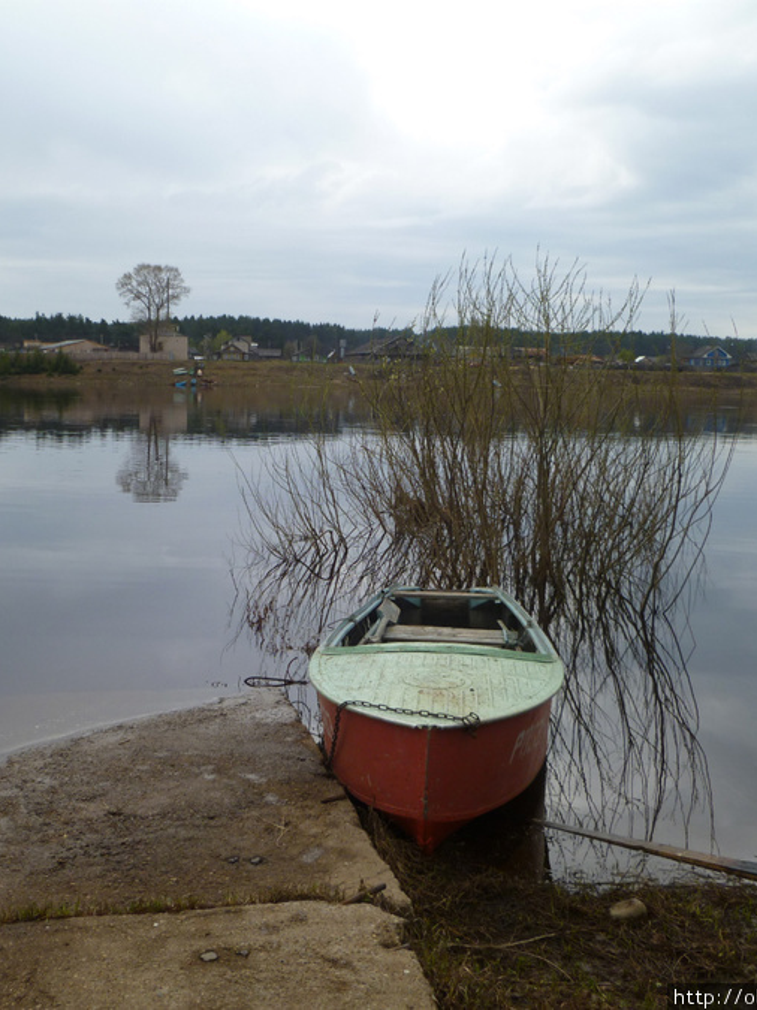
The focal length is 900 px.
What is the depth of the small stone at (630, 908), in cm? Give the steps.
Endpoints: (608, 914), (646, 906)
Real size ≈ 21.9 cm
Apparent size = √((646 − 608)² + (914 − 906)²) = 39 px
Distance from the camera = focal length × real size / apparent size = 900 × 21.9 / 39 = 505.4 cm
